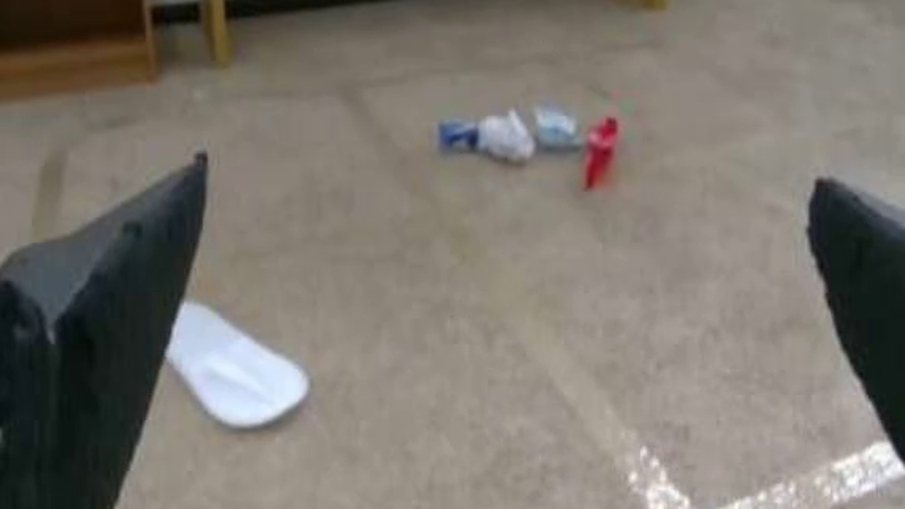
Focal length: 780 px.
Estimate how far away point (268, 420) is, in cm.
83.7
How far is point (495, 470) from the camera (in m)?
0.782
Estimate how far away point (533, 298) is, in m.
1.048
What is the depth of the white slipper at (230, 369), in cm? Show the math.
Physical size ≈ 10.0 cm
Edge pixels: (205, 408), (251, 338)
Size in pixels = sqrt((251 - 205)^2 + (408 - 338)^2) = 84 px
Distance from the camera = focal length * physical size / size in pixels = 780 * 10.0 / 84 = 92.9 cm
